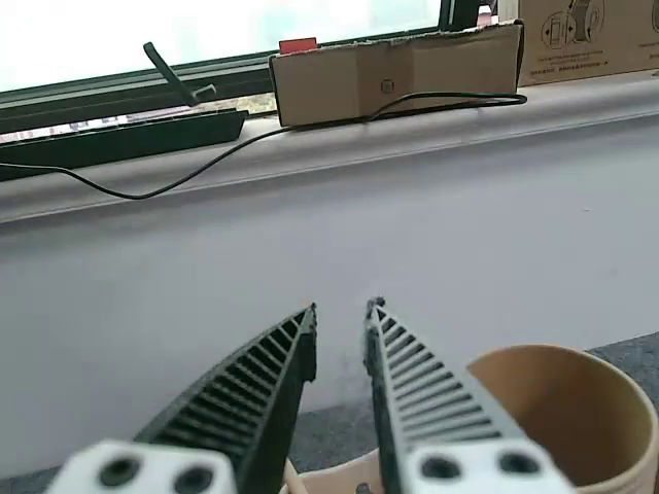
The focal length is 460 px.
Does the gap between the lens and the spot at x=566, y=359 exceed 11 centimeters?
yes
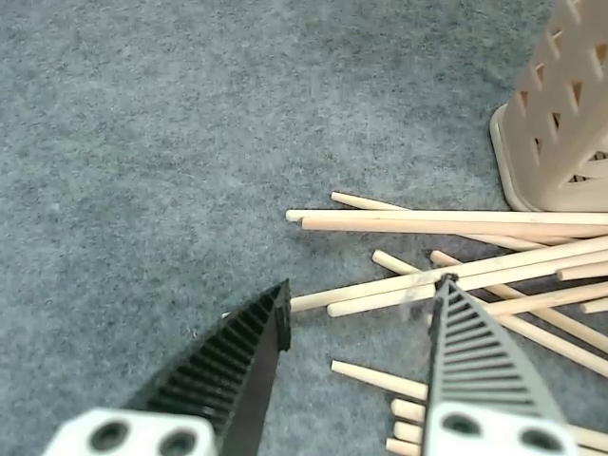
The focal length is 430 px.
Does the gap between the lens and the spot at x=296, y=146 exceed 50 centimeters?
no
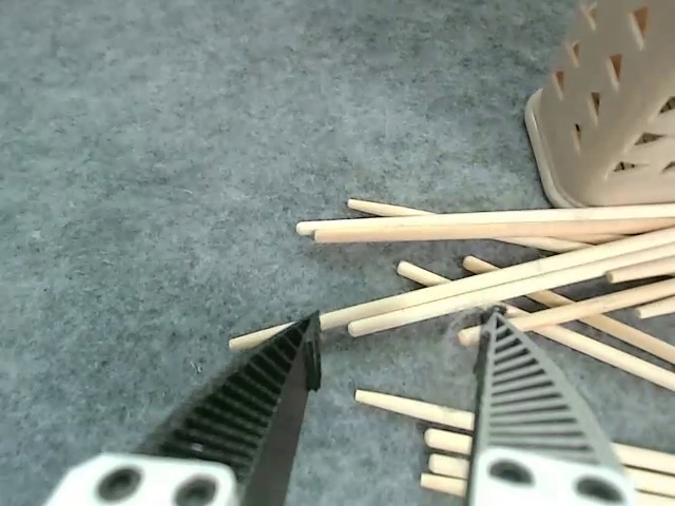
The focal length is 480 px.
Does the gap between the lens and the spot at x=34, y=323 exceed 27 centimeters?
no
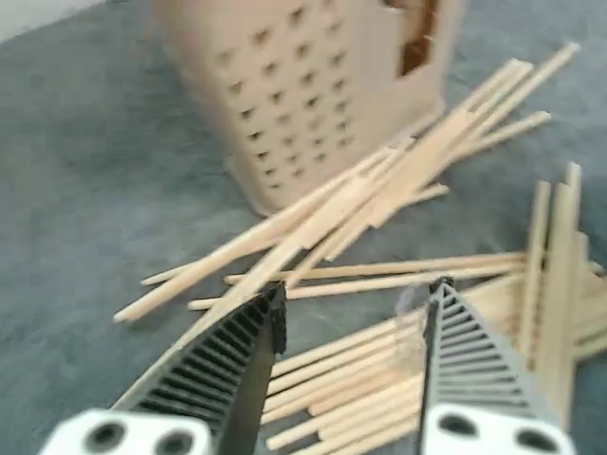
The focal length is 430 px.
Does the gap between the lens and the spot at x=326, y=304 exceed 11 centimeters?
yes
